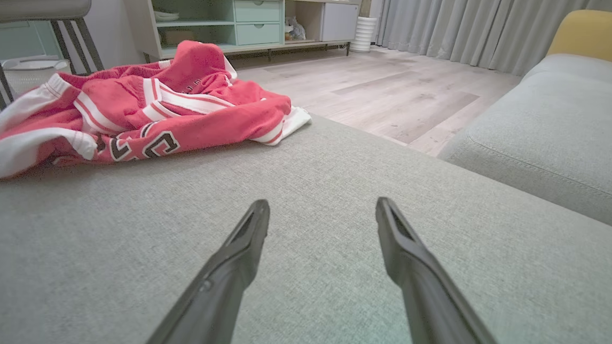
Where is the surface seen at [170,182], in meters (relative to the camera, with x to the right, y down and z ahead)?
(-0.121, 0.010, 0.240)

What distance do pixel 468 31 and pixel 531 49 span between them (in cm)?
67.2

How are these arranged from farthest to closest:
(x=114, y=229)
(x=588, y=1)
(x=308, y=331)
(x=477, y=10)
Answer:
(x=477, y=10) → (x=588, y=1) → (x=114, y=229) → (x=308, y=331)

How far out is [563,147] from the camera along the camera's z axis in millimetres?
412

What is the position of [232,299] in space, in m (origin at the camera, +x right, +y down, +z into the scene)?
(-0.021, 0.036, 0.073)

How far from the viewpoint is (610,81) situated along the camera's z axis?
3.256 feet

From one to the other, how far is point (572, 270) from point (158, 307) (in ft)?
0.884

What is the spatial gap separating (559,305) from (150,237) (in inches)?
10.55

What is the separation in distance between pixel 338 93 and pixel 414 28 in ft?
7.604

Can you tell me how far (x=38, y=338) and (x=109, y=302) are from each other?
0.120 ft

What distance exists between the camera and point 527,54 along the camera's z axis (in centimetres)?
263.5

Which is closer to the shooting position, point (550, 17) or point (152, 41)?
point (152, 41)

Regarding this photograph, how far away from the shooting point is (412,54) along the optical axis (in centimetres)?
336.6

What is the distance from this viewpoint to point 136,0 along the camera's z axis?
5.220 ft

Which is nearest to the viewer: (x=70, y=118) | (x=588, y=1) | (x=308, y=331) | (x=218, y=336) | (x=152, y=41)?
(x=218, y=336)

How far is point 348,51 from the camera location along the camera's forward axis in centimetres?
291.1

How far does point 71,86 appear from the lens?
0.867 ft

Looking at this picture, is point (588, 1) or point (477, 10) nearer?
point (588, 1)

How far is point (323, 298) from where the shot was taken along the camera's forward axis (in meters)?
0.147

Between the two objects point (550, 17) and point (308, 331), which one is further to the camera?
point (550, 17)

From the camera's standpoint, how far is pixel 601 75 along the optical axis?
1086mm

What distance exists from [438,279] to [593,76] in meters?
1.624

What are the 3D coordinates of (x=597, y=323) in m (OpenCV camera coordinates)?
(0.169, 0.088, 0.131)
